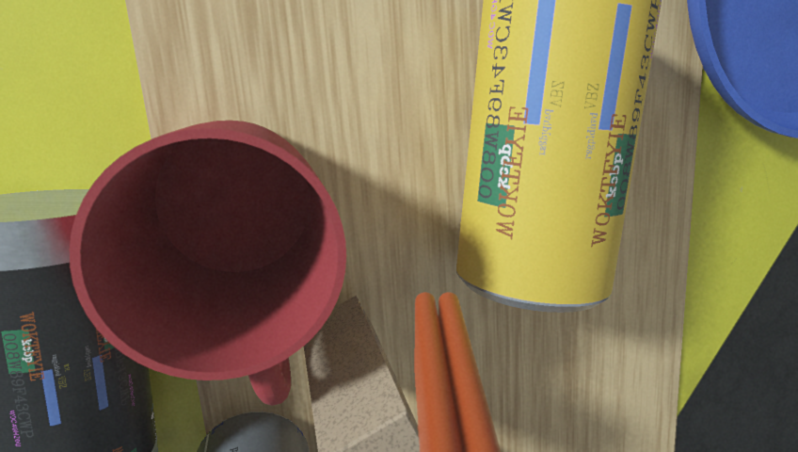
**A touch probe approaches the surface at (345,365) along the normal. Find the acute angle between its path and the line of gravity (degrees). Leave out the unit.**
90

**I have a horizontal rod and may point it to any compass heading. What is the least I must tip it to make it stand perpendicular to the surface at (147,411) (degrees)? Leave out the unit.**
6

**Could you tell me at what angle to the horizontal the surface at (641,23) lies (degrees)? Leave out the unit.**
20

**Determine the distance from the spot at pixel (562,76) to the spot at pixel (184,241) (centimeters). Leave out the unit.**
16.2

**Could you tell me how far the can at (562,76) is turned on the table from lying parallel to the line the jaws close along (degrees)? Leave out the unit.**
86

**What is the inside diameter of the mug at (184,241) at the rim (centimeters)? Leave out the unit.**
6.6

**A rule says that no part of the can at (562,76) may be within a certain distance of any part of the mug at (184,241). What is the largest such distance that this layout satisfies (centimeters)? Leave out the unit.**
5.8

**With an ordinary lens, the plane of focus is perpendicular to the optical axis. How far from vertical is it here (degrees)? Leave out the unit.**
71

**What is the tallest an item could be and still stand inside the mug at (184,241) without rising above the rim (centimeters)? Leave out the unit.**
8.5

